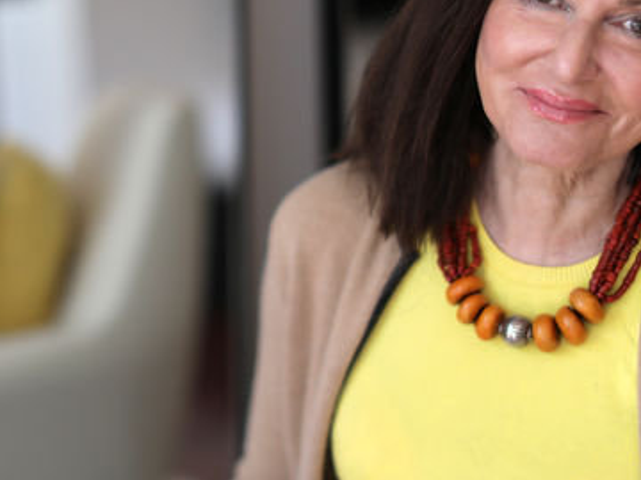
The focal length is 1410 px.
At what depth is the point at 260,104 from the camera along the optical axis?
5.13 ft

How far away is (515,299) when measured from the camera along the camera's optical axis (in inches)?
41.2

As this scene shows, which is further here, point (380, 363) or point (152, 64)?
point (152, 64)

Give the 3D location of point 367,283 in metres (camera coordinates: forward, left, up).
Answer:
(1.09, -0.04, -0.03)

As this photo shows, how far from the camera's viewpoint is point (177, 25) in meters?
3.56

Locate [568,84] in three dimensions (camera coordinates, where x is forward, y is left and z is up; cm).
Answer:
(95, -17, 10)

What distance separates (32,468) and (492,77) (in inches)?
41.8

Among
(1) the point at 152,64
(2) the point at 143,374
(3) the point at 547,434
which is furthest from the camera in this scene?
(1) the point at 152,64

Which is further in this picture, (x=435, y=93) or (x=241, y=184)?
(x=241, y=184)

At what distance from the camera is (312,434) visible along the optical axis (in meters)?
1.09

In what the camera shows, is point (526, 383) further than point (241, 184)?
No

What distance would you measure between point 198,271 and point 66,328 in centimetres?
22

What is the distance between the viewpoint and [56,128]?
394cm

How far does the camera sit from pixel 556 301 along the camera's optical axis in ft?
3.39

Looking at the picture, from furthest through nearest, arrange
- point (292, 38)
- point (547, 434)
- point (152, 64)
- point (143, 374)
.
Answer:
point (152, 64), point (143, 374), point (292, 38), point (547, 434)

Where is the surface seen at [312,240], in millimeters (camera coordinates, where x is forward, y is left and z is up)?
(1122, 7, -1)

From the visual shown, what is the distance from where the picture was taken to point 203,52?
351cm

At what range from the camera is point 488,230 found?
1.09 meters

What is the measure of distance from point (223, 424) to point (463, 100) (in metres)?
1.95

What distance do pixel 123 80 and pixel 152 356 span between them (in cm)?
189

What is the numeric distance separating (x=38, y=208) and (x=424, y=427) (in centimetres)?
104

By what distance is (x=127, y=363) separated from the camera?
1886 millimetres

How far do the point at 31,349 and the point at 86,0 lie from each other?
2153 mm
